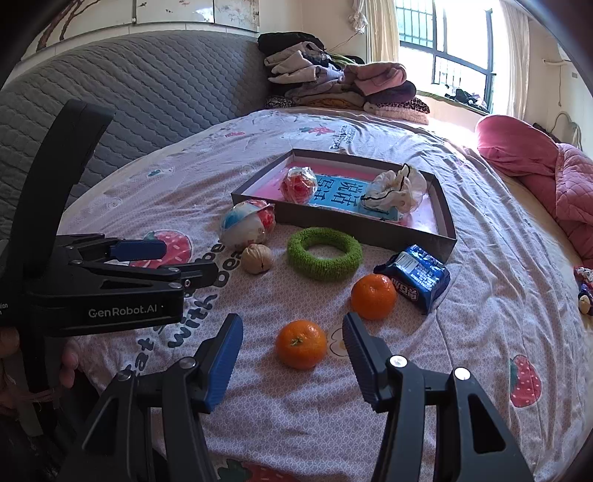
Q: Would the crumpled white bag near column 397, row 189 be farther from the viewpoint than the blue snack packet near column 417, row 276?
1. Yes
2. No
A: 1
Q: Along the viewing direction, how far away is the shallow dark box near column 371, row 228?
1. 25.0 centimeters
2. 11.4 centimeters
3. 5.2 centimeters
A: 1
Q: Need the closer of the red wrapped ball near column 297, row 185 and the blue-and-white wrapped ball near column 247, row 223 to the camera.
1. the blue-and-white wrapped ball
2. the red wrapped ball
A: 1
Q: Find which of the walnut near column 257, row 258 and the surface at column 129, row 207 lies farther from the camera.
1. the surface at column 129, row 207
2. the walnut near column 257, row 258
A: 1
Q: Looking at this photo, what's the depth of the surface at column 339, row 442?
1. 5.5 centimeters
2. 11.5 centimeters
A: 2
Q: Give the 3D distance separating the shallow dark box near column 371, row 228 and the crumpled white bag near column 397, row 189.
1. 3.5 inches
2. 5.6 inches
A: 1
